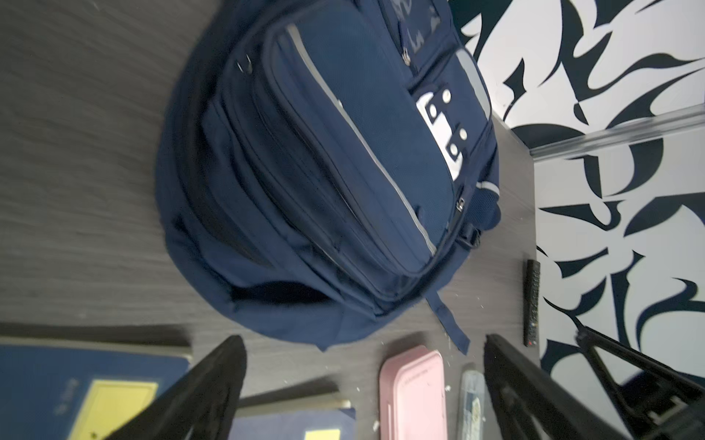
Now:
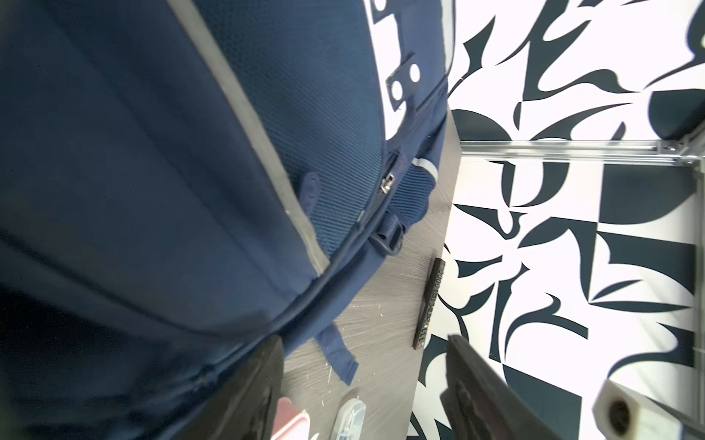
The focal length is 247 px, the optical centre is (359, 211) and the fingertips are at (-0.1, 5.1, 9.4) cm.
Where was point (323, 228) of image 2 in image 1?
[430, 232]
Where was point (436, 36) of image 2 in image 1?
[473, 105]
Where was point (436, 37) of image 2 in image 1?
[473, 106]
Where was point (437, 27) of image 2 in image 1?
[473, 99]
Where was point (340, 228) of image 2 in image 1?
[438, 232]
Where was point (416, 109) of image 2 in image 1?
[469, 154]
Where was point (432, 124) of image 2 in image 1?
[486, 156]
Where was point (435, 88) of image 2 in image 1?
[482, 133]
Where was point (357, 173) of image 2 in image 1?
[441, 203]
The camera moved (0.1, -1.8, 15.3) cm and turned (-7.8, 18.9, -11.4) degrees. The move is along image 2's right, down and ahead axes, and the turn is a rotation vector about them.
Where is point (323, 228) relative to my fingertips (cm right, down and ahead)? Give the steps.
In image 1: (430, 232)
Lens distortion: small, but non-square pixels can throw off triangulation
Depth ≈ 12.4 cm
Right of the camera = (x - centre x) × depth / focal length = (323 - 359) × 12.4 / 247 = -1.8 cm
Down from the camera = (y - centre y) × depth / focal length = (228 - 211) × 12.4 / 247 = 0.9 cm
Offset = (right, down, depth) - fingertips = (-1.8, 0.9, 12.4) - (-0.1, 5.1, 9.4) = (-1.7, -4.2, 3.0) cm
Is that point where the fingertips would close? no
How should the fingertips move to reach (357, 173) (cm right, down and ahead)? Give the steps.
In image 1: (441, 203)
Lens distortion: small
Without the rotation = (441, 203) rotated by (7.8, -18.9, 11.4) degrees = (361, 178)
Parallax in y = 178 - 173 = 5 px, too small to triangulate
Depth ≈ 14.2 cm
Right of the camera ≈ -0.1 cm
Down from the camera ≈ -2.0 cm
Offset = (right, down, depth) - fingertips = (-0.1, -2.0, 14.2) - (-0.1, 5.1, 9.4) = (0.0, -7.1, 4.8) cm
Is that point where the fingertips would close? no
